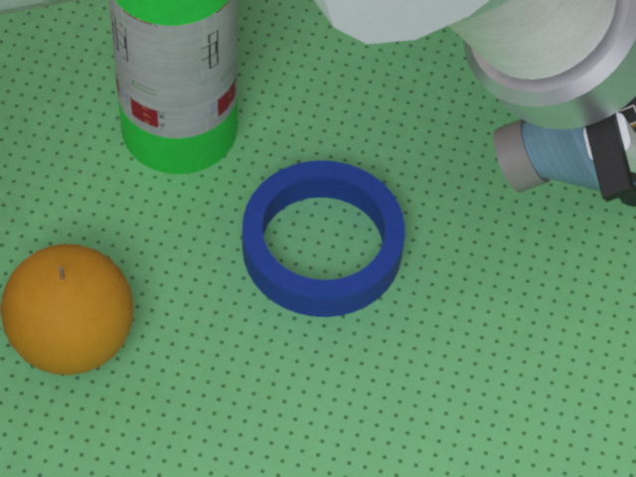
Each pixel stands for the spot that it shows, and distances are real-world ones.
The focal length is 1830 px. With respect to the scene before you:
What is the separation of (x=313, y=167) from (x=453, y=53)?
15.0cm

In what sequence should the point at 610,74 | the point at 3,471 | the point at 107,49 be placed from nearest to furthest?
the point at 610,74 < the point at 3,471 < the point at 107,49

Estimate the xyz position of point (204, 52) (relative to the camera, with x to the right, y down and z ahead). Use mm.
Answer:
(-67, -110, 1076)

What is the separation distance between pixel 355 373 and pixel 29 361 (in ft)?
0.64

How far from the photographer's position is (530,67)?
2.191ft

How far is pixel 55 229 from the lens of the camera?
1.15 m

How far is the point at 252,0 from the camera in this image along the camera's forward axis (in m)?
1.25

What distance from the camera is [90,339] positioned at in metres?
1.05

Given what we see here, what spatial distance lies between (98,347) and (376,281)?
174 mm

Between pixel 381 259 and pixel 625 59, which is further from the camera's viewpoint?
pixel 381 259

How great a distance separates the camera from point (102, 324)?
1047 millimetres

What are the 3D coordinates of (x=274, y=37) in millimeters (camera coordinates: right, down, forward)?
(-29, -136, 1237)

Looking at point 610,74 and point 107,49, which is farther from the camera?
point 107,49

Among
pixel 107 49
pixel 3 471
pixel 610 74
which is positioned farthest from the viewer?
pixel 107 49

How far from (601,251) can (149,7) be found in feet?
1.08

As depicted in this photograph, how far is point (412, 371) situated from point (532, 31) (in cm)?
48.4

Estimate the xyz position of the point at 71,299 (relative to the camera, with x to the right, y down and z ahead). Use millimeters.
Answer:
(-140, 35, 1041)

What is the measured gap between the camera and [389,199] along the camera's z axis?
1.14 metres

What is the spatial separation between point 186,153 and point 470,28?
0.53 m

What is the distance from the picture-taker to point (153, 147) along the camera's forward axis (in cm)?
115.3

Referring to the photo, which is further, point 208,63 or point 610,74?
point 208,63

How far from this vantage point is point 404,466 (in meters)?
1.07

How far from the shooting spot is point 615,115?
0.70 meters
